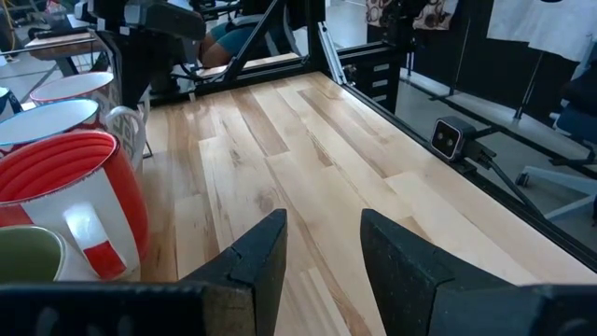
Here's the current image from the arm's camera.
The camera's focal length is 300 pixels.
jaw tip to the mug @ 69,186 distance	6.7 in
